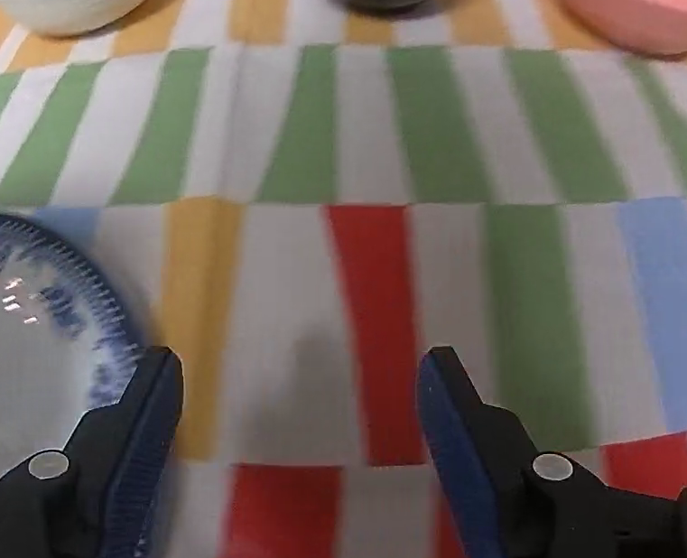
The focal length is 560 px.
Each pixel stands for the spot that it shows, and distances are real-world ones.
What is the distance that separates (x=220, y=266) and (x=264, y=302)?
2.4cm

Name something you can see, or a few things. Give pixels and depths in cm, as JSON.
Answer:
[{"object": "striped cloth", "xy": [381, 128], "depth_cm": 25.9}]

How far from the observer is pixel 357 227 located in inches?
9.04

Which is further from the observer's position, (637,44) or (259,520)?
(637,44)

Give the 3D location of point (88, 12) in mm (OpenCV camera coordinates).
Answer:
(-149, -154, 274)

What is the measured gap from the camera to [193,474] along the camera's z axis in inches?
6.92

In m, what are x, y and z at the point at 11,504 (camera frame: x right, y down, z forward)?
(-0.045, 0.033, 0.064)

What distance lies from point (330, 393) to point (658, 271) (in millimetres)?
150

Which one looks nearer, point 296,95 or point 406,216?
point 406,216

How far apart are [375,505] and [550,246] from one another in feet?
0.418

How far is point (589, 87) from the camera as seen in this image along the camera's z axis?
0.278 metres

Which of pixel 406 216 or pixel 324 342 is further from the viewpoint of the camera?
pixel 406 216

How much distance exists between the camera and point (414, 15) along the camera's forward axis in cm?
30.9

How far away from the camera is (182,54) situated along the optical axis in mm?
288

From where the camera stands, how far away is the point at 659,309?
0.682ft

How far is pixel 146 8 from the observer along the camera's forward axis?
0.319 metres

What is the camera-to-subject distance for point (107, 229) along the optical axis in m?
0.227

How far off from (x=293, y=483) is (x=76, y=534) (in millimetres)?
117
